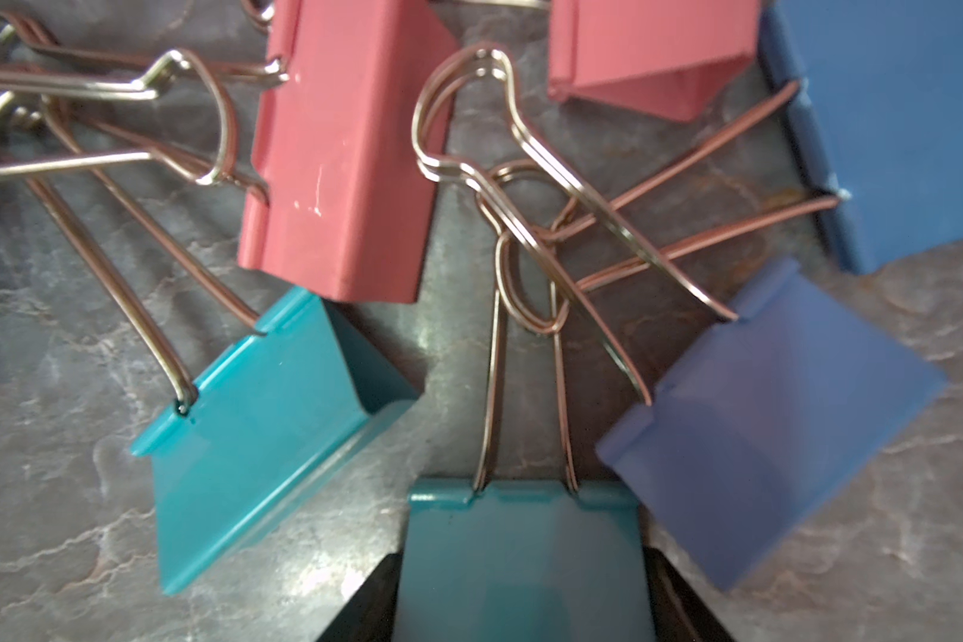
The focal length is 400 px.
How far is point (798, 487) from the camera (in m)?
0.068
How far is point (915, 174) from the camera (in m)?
0.069
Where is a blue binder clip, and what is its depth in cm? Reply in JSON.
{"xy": [942, 112], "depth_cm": 6.6}
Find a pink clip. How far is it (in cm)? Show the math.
Position in the image: (339, 231)
Edge pixels: (256, 131), (414, 153)
Size in pixels = √((414 − 256)² + (153 − 131)²) = 160 px
Actual size ≈ 3.1 cm
Depth = focal length × actual size / size in pixels = 400 × 3.1 / 160 = 7.8 cm
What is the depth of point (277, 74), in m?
0.074
